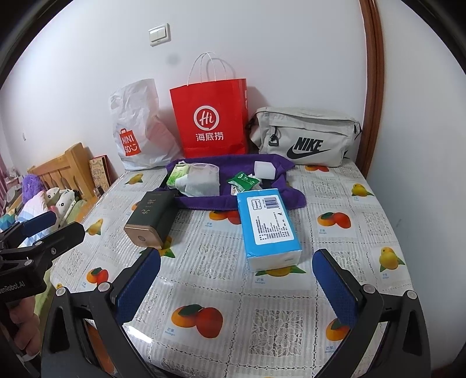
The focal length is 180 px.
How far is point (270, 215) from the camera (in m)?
0.317
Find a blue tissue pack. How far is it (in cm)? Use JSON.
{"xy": [269, 228], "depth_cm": 29.4}
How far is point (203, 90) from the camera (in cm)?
46.8
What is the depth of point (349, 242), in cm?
31.4
